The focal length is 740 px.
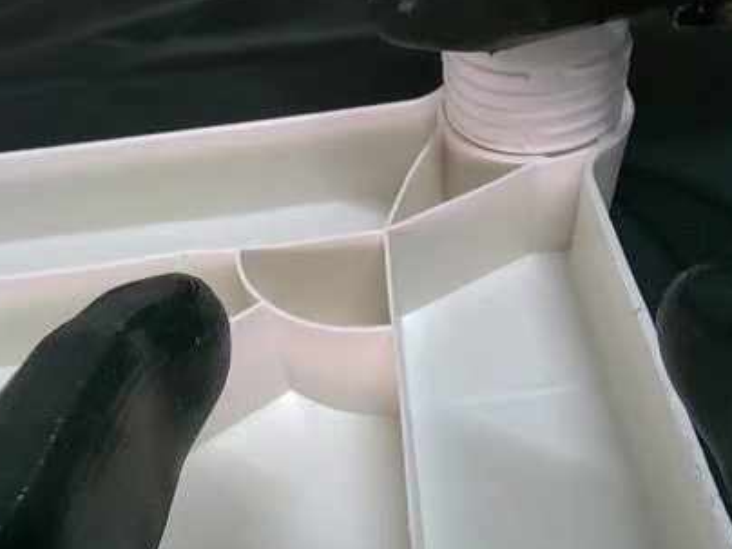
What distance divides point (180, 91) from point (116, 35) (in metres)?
0.079

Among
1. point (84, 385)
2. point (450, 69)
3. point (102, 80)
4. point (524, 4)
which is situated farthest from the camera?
point (102, 80)

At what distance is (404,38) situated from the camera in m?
0.159

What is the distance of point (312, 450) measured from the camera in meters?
0.181

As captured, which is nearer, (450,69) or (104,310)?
(104,310)

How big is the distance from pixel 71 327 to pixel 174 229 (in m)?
0.161

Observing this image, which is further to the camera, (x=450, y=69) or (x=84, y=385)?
(x=450, y=69)

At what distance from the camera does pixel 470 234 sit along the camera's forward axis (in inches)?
7.62

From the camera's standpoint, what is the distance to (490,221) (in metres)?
0.194

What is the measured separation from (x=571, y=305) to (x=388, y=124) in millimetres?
76

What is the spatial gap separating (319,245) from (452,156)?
49 mm

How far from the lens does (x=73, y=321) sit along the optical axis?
83mm

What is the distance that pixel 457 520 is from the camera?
159 millimetres

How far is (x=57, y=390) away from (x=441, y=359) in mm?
129

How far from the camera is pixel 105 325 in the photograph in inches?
3.12

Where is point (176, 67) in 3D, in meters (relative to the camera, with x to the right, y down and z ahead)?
(-0.090, -0.098, 0.349)

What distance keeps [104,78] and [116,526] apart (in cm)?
32.2

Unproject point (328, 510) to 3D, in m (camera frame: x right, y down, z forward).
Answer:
(-0.008, 0.053, 0.170)

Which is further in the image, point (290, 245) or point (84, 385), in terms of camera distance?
point (290, 245)

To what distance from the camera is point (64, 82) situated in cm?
35.4

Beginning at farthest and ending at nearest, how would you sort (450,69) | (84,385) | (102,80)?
(102,80), (450,69), (84,385)

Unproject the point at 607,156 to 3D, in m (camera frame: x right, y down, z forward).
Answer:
(0.065, -0.032, 0.196)

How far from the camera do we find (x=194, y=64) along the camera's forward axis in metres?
0.349
